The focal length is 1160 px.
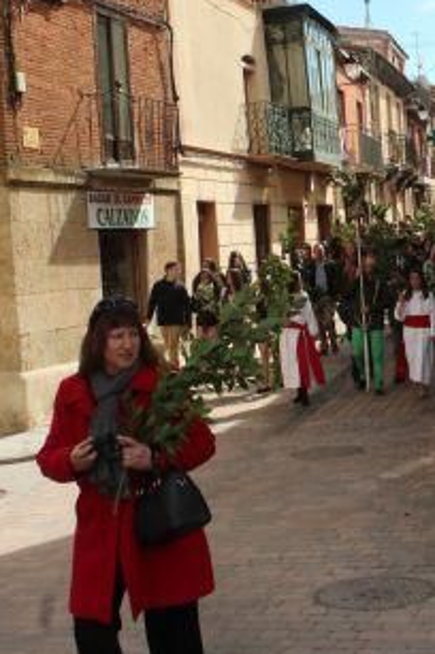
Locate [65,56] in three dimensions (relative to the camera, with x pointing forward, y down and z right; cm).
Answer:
(1526, -355, -199)

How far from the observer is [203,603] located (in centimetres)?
634

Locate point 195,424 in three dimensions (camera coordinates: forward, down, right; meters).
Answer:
(4.22, 0.35, -0.08)

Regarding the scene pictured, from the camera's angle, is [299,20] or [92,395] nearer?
[92,395]

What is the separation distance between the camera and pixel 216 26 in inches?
822

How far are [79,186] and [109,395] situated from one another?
38.0ft

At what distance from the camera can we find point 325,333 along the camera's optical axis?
18.4m

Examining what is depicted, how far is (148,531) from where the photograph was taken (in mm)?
4068

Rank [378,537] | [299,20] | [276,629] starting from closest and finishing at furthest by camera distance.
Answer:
[276,629], [378,537], [299,20]

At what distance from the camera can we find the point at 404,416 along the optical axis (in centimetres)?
1251

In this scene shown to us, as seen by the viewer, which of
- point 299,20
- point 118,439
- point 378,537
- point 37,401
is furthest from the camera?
point 299,20

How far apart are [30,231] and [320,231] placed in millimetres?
14373

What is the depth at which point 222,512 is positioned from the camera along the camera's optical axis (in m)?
8.89

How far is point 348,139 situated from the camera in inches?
1294

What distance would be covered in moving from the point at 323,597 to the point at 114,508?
2.55m

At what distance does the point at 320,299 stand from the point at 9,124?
225 inches

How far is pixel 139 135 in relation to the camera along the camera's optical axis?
1745 centimetres

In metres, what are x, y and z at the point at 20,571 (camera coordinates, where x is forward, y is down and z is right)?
(7.55, 1.56, -1.25)

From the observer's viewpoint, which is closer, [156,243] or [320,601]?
[320,601]

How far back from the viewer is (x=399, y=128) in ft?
139

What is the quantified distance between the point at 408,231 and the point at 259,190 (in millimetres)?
3120

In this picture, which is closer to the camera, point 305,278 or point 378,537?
point 378,537

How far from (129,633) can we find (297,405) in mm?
8112
